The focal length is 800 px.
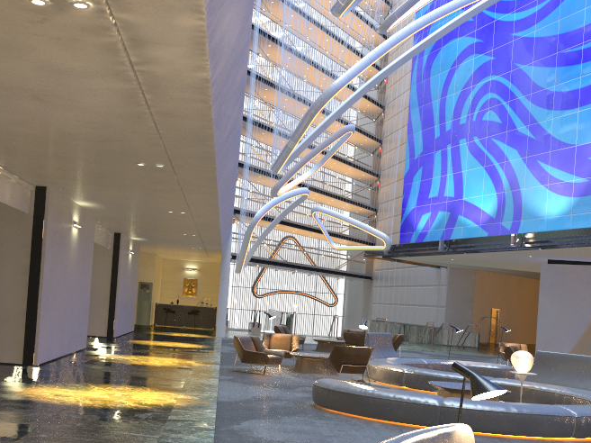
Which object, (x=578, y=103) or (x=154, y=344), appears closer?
(x=154, y=344)

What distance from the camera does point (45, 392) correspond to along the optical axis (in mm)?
11225

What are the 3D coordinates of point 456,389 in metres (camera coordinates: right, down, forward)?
(2.52, 2.63, 12.51)

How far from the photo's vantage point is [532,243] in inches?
1195

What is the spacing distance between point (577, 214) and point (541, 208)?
2.03 metres

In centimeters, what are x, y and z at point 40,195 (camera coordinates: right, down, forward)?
(-485, -50, 1501)

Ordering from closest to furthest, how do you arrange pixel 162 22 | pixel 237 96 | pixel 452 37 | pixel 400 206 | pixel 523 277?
pixel 162 22
pixel 237 96
pixel 452 37
pixel 523 277
pixel 400 206

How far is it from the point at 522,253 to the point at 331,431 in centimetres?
2504

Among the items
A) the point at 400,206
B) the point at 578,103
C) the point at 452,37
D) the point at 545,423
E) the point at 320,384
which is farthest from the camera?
the point at 400,206

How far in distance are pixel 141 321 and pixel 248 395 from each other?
83.7 ft

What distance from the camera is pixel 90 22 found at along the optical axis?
581 cm

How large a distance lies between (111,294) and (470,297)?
26.5 metres

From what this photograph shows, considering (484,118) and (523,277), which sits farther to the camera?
(523,277)

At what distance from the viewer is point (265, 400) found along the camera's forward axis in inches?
482

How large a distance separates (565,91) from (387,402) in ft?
77.9

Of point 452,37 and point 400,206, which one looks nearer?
point 452,37

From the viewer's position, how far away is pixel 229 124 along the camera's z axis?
34.5ft

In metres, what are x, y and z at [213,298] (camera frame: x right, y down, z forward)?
(-4.40, 4.13, 42.54)

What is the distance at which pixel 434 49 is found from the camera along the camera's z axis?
40880 millimetres

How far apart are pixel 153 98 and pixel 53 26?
204 centimetres

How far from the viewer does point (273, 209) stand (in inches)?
1883

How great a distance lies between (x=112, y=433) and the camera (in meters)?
8.37

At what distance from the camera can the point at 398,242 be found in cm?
5560
